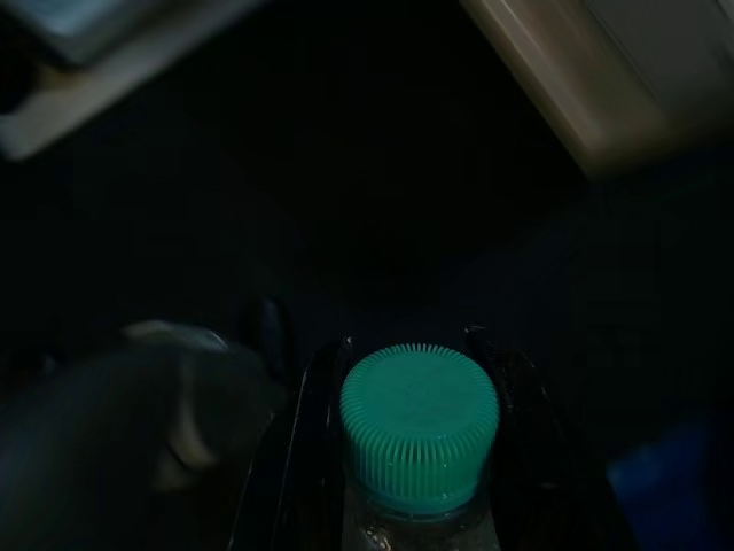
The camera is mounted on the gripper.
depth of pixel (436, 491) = 6.8 centimetres
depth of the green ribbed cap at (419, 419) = 7.0 centimetres
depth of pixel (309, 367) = 8.7 centimetres
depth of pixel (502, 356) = 8.5 centimetres
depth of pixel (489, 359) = 8.4 centimetres
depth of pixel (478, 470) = 7.1 centimetres
